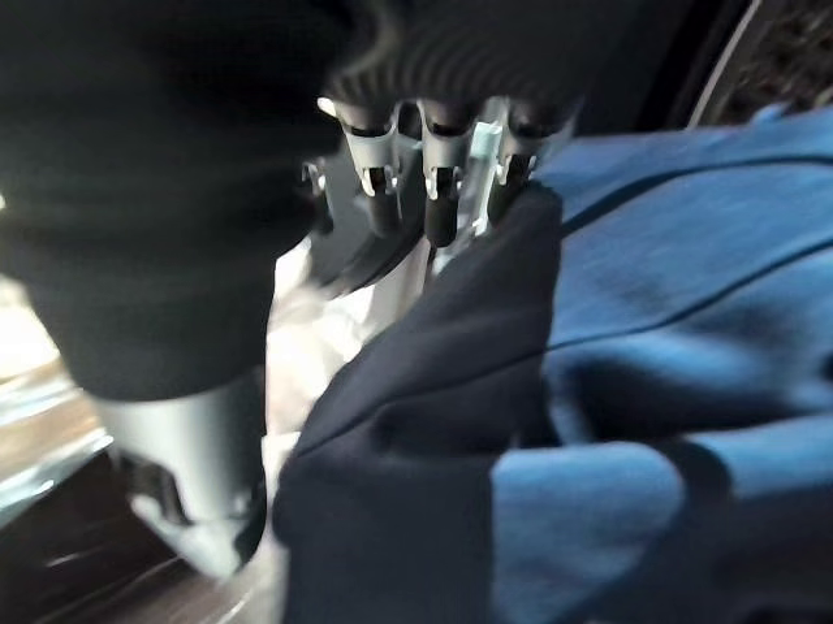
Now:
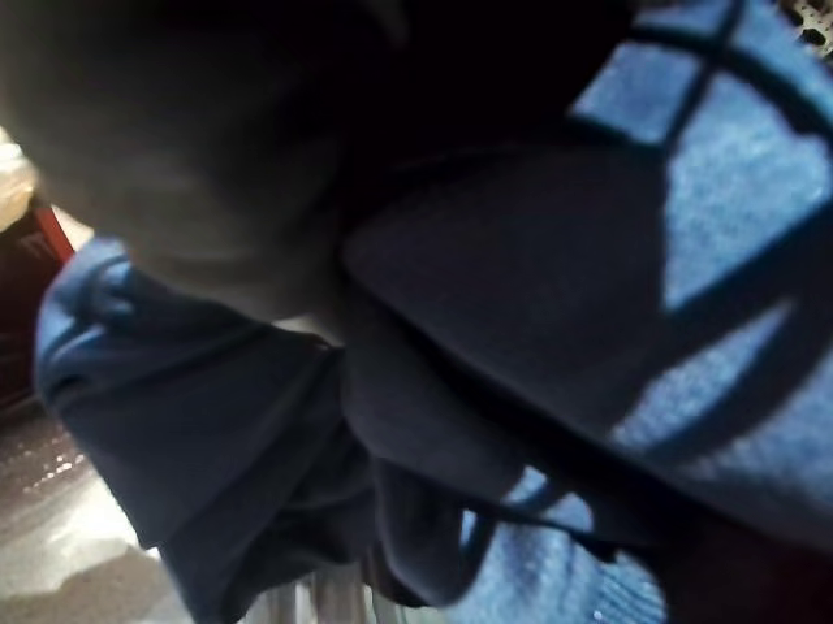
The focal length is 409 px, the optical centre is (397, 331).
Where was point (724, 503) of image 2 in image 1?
on the gripper
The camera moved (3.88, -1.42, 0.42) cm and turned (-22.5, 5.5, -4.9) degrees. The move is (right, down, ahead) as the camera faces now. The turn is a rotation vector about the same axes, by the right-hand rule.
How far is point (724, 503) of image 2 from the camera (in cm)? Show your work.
Match in image 1: it moves with the camera, so can't triangulate
Estimated depth ≈ 7.2 cm
